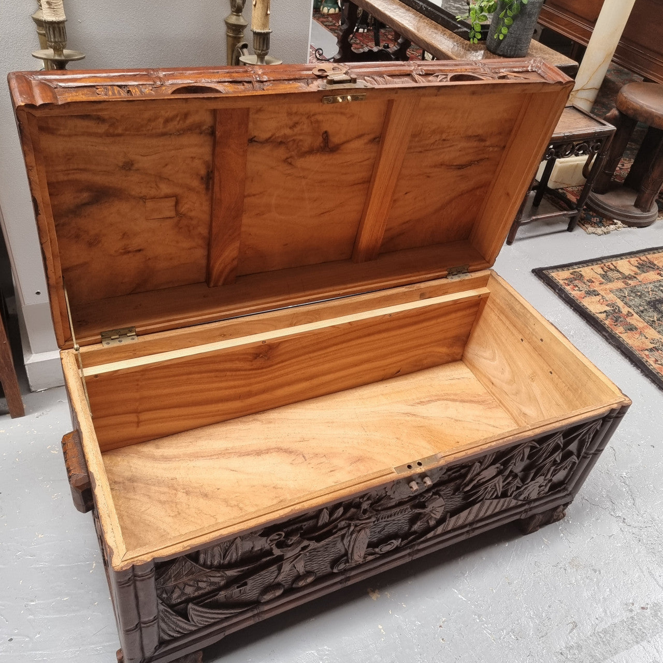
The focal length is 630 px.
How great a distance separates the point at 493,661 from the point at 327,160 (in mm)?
1161

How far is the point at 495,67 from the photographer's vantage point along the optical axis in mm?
1303

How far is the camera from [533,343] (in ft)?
5.37

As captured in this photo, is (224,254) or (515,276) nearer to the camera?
(224,254)

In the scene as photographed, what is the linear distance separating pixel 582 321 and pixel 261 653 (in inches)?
65.0

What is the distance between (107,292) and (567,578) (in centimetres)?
130

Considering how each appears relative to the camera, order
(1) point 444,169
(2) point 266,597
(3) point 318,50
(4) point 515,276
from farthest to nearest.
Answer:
(3) point 318,50
(4) point 515,276
(1) point 444,169
(2) point 266,597

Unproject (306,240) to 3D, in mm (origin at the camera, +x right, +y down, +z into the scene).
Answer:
(-59, -219, 1498)

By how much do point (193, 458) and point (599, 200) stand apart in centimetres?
236

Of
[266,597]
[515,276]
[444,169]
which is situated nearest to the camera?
[266,597]

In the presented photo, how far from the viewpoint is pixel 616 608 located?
4.96 ft

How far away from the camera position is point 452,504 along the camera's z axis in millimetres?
1359

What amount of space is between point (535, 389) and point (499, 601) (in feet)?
1.75

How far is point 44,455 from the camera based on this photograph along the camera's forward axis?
167 centimetres

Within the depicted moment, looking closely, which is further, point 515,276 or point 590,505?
point 515,276

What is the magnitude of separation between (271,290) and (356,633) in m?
0.80

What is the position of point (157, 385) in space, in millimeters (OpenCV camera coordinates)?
(-399, 123, 1438)

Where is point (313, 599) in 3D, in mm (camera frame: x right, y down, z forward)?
(-39, 587, 1372)

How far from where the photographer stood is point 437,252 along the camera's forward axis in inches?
66.9

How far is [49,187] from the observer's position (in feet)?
3.66

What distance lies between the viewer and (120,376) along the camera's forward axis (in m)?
1.36

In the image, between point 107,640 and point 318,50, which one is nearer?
point 107,640

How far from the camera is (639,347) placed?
2.26 metres
